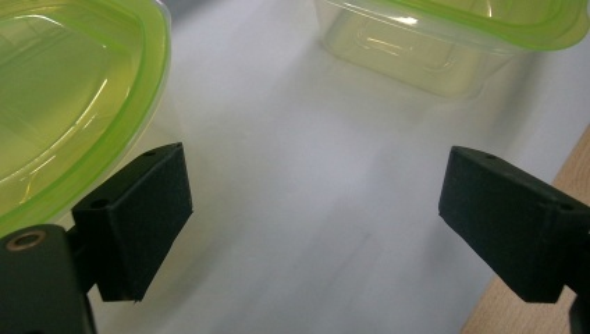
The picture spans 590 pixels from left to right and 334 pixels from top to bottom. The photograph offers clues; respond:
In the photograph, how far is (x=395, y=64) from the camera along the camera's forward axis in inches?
6.48

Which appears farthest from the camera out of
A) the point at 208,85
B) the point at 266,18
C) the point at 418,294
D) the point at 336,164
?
the point at 266,18

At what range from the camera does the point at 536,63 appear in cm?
16.3

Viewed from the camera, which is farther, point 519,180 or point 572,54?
point 572,54

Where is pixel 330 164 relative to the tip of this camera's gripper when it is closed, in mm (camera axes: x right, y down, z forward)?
(6, -3, 28)

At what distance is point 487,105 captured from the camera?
0.152m

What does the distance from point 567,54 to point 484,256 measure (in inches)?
6.08

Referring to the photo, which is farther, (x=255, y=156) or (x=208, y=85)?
(x=208, y=85)

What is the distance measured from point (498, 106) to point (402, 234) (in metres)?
0.087

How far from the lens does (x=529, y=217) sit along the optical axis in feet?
0.219

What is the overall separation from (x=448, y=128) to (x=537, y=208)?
0.089 m

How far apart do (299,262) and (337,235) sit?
0.062 feet

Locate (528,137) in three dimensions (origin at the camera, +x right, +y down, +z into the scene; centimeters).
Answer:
(11.1, -1.4, 14.3)

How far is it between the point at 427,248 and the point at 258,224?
0.070 meters

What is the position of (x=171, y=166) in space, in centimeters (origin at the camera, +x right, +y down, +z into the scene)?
(-3.5, 0.0, 8.6)

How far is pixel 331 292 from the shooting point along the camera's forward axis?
115mm

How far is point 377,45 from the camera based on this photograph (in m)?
0.171

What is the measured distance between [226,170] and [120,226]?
0.076 meters

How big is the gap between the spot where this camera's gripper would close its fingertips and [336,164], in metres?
0.029

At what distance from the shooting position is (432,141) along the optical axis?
0.470 feet

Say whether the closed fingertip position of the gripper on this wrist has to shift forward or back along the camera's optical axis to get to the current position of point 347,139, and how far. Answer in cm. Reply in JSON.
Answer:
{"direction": "forward", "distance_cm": 3.4}

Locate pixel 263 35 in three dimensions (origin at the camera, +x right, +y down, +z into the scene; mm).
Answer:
(-19, -78, 179)

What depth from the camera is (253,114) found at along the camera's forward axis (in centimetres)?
15.4

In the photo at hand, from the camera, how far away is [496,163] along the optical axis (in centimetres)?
8.1

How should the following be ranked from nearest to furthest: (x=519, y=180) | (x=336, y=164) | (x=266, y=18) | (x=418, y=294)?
(x=519, y=180)
(x=418, y=294)
(x=336, y=164)
(x=266, y=18)

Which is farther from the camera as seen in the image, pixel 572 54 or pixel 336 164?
pixel 572 54

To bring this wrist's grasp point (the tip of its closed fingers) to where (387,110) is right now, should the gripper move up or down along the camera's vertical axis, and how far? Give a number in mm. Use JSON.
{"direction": "up", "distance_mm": 30}
